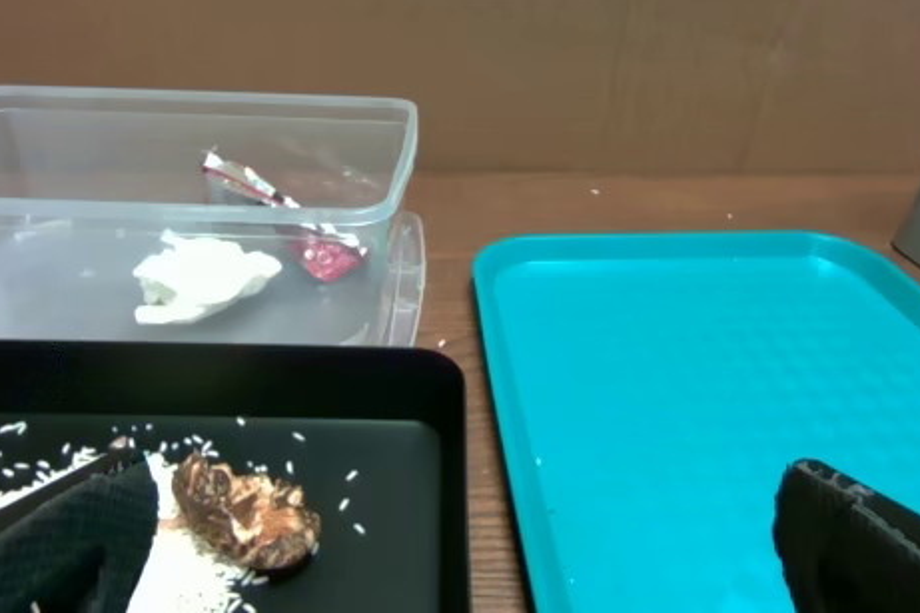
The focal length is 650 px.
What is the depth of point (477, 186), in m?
0.580
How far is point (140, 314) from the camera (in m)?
0.359
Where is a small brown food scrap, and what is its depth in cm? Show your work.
Pixel: (248, 514)
Opposite edges: (174, 494), (316, 541)
Span in pixels = √((316 - 174)² + (541 - 494)²) = 150 px
True span ≈ 5.9 cm
Depth = focal length × true span / span in pixels = 650 × 5.9 / 150 = 25.6 cm
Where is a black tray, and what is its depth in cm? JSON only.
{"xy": [368, 402], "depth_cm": 32.5}
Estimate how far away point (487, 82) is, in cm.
56.7
